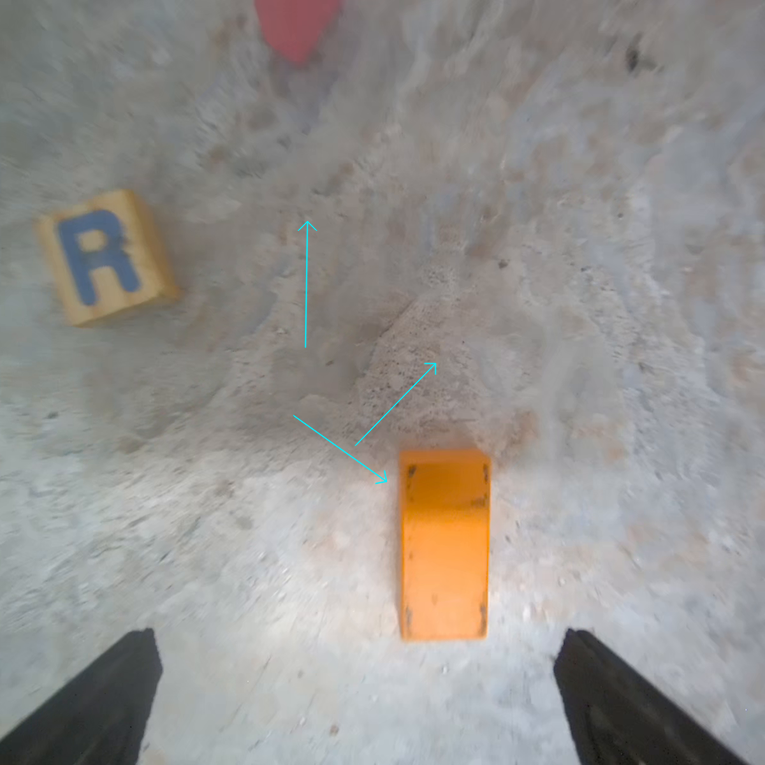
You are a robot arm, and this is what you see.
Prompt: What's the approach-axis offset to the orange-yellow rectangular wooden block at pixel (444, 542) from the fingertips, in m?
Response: ~0.043 metres.

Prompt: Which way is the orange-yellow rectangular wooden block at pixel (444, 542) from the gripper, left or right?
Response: Right.

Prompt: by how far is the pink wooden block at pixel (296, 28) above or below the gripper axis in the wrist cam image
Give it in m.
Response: 0.125 metres up.

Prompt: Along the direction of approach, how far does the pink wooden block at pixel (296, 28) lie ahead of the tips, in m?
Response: ~0.100 metres.

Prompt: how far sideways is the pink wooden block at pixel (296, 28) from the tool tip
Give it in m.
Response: 0.016 metres to the left.

